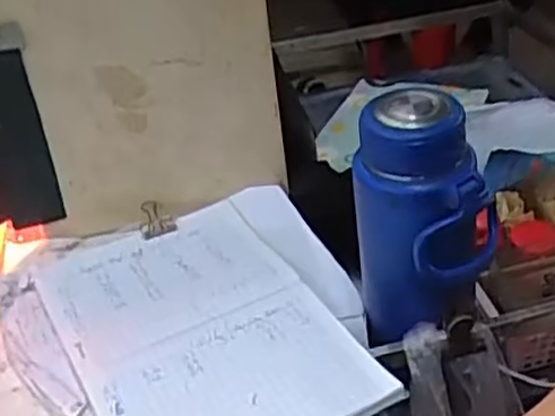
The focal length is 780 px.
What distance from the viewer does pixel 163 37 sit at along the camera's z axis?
2.239ft

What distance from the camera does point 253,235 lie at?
76.9 centimetres

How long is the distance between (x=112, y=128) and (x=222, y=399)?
0.289 meters

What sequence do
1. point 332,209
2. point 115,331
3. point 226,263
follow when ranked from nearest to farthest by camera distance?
point 115,331
point 226,263
point 332,209

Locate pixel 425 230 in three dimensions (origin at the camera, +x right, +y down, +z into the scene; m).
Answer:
(0.111, 0.017, 0.579)

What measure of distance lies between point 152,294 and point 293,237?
147mm

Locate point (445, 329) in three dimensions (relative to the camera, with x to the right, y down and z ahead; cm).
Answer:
(13.9, 10.0, 63.5)

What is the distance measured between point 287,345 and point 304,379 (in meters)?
0.043

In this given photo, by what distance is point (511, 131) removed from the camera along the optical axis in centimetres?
76.8

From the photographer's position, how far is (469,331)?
24.98 inches

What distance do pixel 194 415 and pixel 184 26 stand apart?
0.312m

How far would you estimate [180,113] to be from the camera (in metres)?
0.780

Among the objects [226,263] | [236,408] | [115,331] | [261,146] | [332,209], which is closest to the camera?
[236,408]

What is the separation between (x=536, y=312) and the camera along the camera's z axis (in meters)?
0.655

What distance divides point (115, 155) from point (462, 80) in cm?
67.3

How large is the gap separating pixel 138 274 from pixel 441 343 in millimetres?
288

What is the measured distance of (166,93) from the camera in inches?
29.36

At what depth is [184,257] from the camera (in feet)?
2.464

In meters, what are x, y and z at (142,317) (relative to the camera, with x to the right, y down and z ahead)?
(-0.115, 0.093, 0.675)

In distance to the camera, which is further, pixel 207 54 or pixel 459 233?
pixel 207 54

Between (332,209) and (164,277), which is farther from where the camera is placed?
(332,209)

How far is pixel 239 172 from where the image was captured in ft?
2.956

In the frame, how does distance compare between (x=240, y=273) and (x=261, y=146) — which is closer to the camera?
(x=240, y=273)
